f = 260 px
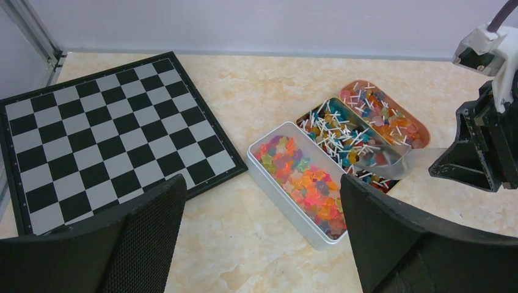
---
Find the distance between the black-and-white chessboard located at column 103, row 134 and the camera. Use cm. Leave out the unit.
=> 43.5
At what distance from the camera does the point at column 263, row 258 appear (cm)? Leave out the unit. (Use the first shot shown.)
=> 38.6
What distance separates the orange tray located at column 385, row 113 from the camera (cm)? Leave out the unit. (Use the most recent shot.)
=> 51.9
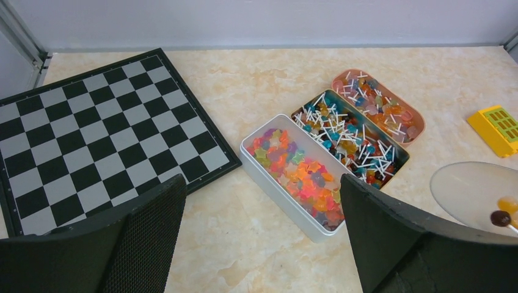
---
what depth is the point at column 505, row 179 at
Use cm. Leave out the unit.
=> 21.8
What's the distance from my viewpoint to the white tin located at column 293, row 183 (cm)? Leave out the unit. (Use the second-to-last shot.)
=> 43.7
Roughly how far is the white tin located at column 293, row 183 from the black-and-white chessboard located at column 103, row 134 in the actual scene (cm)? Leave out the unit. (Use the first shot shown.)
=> 32.5
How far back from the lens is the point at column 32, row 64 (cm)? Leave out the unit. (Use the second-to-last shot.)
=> 52.6
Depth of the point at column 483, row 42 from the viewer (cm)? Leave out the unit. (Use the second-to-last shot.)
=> 23.3
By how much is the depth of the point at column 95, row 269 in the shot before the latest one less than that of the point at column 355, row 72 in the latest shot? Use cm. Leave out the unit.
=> 47.3
